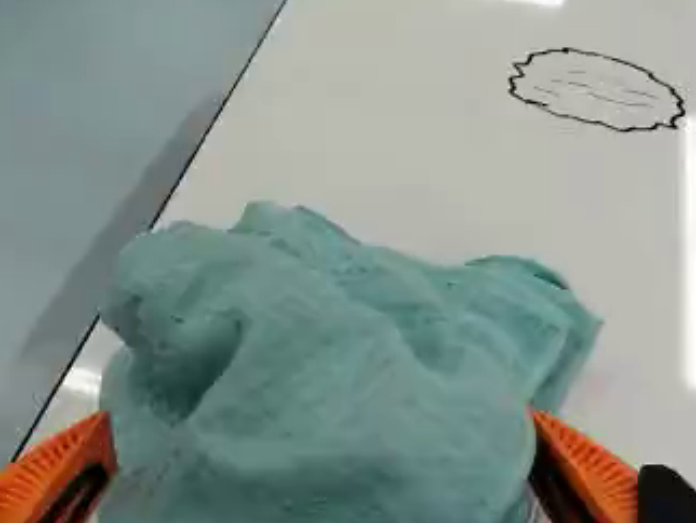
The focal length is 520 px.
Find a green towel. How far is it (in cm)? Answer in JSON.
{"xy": [338, 495], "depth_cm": 13.4}
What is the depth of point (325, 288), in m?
0.160
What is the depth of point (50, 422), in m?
0.214
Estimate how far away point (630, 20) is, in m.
0.361
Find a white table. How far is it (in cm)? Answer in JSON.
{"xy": [355, 98], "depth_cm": 31.5}
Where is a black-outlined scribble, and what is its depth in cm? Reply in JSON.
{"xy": [597, 91], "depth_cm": 32.0}
